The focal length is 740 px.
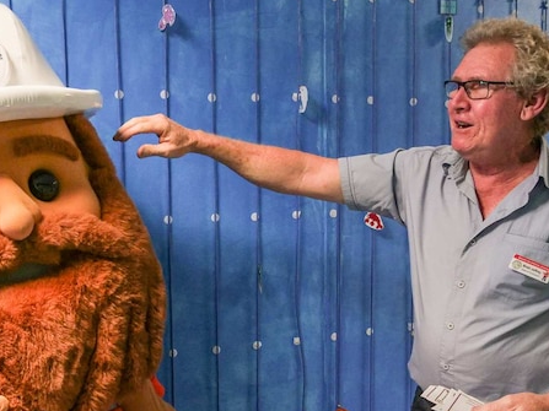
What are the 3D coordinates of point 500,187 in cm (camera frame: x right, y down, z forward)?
(53, -4, 179)

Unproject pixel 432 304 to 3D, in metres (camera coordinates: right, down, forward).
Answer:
(0.38, 0.24, 1.78)

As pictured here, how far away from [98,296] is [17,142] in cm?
27

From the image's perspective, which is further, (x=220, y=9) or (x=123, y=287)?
(x=220, y=9)

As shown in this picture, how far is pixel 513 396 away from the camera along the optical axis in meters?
1.54

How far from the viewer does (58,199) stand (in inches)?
45.4

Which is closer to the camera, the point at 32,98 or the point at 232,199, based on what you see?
the point at 32,98

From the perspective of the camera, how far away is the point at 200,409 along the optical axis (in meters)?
1.90

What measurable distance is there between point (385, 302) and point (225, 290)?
51cm

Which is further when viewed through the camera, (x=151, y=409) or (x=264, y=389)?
(x=264, y=389)

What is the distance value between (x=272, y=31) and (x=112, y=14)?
1.38ft

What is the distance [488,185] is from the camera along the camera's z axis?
1.81m

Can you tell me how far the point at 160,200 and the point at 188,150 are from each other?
226mm

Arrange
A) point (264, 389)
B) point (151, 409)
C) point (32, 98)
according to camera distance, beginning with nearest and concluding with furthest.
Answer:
1. point (32, 98)
2. point (151, 409)
3. point (264, 389)

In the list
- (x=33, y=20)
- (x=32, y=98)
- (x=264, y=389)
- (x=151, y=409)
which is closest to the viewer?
(x=32, y=98)

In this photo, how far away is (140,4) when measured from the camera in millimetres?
1773

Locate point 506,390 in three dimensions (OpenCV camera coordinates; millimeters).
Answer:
(532, 428, 1706)

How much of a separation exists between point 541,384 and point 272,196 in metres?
0.80

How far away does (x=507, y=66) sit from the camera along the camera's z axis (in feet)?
5.80

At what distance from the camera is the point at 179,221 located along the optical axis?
72.7 inches

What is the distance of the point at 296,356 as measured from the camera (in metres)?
2.02

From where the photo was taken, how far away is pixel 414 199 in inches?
73.3

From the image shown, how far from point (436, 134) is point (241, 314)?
31.1 inches
